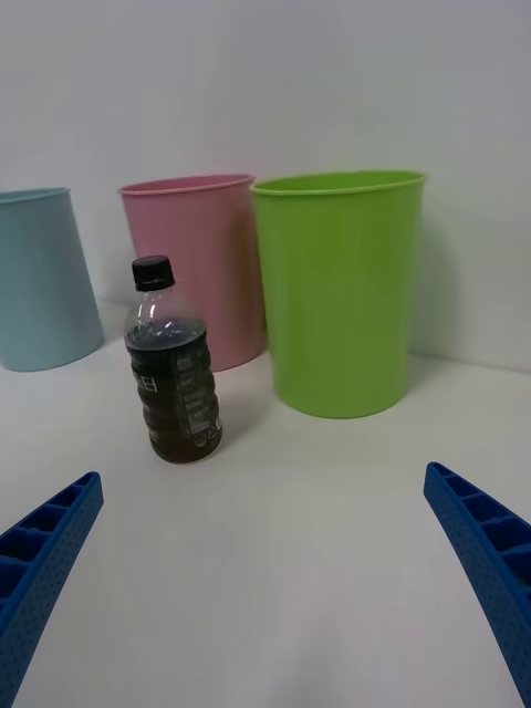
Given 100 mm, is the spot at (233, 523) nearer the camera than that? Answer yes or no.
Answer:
No.
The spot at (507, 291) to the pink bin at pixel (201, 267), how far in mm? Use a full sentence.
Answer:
The straight-line distance between the spot at (507, 291) and the pink bin at pixel (201, 267) is 335 mm.
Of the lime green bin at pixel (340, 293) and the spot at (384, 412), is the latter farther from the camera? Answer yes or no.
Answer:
Yes.
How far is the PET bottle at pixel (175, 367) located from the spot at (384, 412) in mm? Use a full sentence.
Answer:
Measured point to point, the PET bottle at pixel (175, 367) and the spot at (384, 412) are 221 mm apart.
